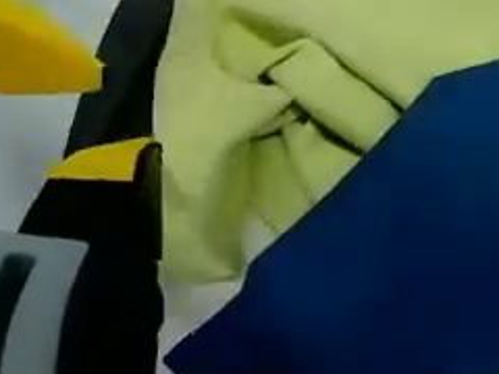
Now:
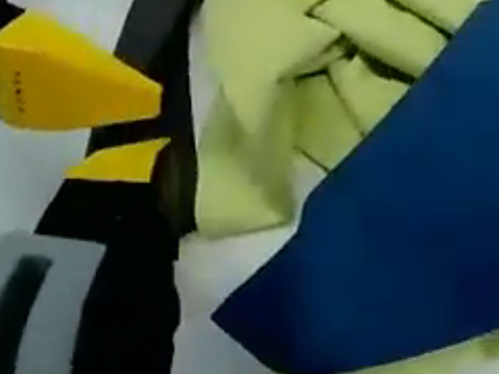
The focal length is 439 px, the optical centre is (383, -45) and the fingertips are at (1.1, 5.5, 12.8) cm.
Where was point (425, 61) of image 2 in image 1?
[376, 134]
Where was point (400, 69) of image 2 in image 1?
[350, 142]
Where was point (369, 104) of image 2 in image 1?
[318, 175]
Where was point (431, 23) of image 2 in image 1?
[384, 96]
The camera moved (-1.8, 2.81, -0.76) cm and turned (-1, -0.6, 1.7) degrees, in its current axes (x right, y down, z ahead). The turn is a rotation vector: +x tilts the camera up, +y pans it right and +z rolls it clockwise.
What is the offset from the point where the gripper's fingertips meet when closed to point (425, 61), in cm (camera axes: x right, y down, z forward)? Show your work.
Match in image 1: (376, 134)
Lens distortion: too large to triangulate
Estimated depth ≈ 18.5 cm
Right of the camera = (x - centre x) × depth / focal length = (425 - 383) × 18.5 / 439 = 1.8 cm
Down from the camera = (y - centre y) × depth / focal length = (61 - (-45)) × 18.5 / 439 = 4.5 cm
From the fingertips = (right, down, depth) - fingertips = (1.8, 4.5, 18.5) - (1.1, 5.5, 12.8) = (0.7, -1.0, 5.7) cm
Between the fingers? no
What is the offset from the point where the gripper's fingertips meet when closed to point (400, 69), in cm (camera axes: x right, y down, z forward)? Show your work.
Match in image 1: (350, 142)
Lens distortion: too large to triangulate
Estimated depth ≈ 18.9 cm
Right of the camera = (x - centre x) × depth / focal length = (400 - 383) × 18.9 / 439 = 0.7 cm
Down from the camera = (y - centre y) × depth / focal length = (69 - (-45)) × 18.9 / 439 = 4.9 cm
From the fingertips = (right, down, depth) - fingertips = (0.7, 4.9, 18.9) - (1.1, 5.5, 12.8) = (-0.4, -0.6, 6.1) cm
Between the fingers? no
